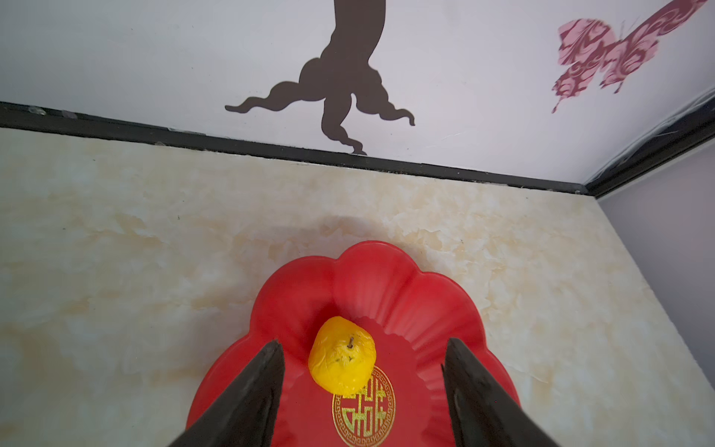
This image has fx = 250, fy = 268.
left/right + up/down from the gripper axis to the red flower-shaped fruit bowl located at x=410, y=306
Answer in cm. It's 5.2 centimeters right and 10.9 centimeters down.
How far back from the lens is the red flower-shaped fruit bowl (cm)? Maybe 26.0 centimeters.
